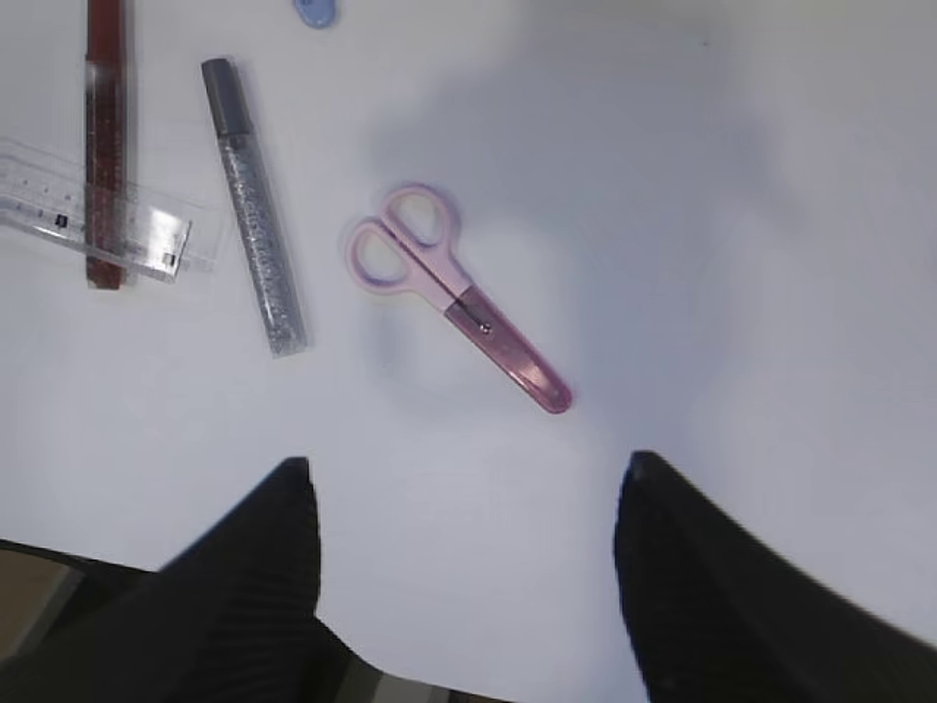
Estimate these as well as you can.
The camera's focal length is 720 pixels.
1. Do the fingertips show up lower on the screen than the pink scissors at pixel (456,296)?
yes
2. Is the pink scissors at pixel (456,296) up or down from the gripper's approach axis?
down
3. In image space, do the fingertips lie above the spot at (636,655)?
yes
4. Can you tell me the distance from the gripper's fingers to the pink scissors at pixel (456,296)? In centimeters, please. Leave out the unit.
19.9
